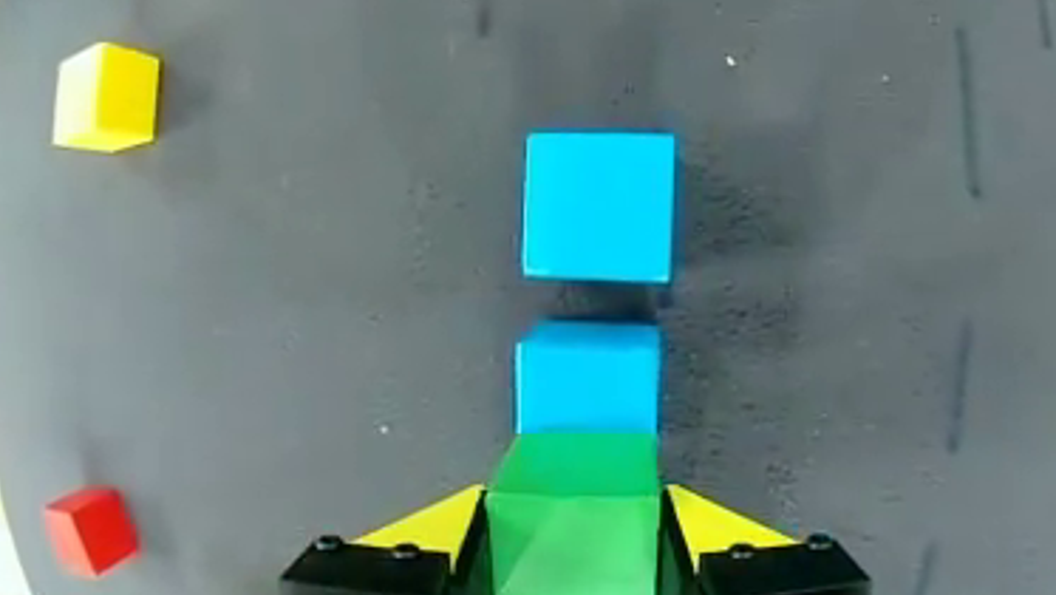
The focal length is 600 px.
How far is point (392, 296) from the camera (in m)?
0.157
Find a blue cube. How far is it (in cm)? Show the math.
Pixel: (598, 185)
Opposite edges: (525, 208), (672, 208)
Size in pixels = 672 - 525 = 147 px
Actual size ≈ 3.0 cm
Distance from the camera = focal length × actual size / size in pixels = 600 × 3.0 / 147 = 12.2 cm
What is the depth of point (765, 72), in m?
0.140
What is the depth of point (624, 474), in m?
0.099
